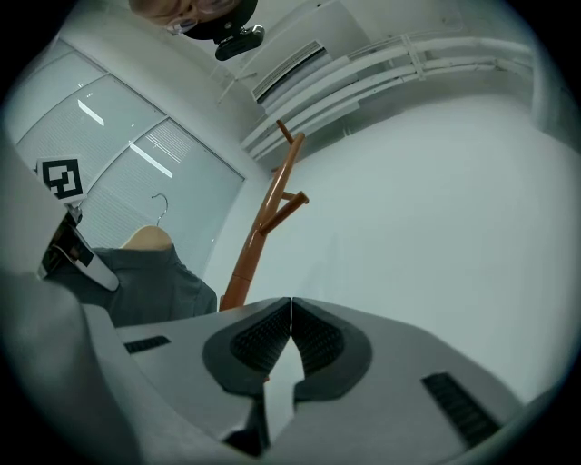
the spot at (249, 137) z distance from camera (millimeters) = 1176
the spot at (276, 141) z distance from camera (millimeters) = 1193
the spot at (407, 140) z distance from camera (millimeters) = 603
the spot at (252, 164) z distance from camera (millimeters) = 1348
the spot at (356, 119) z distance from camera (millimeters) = 1056
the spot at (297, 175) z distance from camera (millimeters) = 1160
